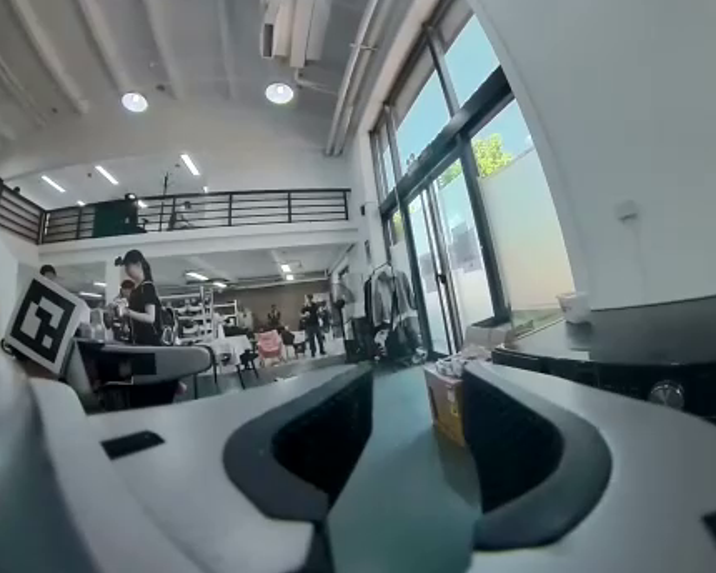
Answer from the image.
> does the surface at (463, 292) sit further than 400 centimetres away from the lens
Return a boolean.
False
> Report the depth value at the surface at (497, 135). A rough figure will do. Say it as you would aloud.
One hundred seventy-seven centimetres
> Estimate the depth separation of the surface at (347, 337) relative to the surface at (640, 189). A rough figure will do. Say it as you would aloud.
Four hundred fifty-nine centimetres
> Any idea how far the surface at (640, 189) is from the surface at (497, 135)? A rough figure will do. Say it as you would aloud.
One hundred fifty-one centimetres
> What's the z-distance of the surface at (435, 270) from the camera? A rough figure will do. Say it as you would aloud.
Three hundred nineteen centimetres
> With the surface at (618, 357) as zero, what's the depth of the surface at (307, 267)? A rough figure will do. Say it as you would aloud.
Six hundred three centimetres
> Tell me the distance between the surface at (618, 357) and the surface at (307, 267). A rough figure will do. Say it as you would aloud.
Six hundred thirty centimetres
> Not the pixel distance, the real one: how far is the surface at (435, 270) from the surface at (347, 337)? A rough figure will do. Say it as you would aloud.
Two hundred sixty-seven centimetres
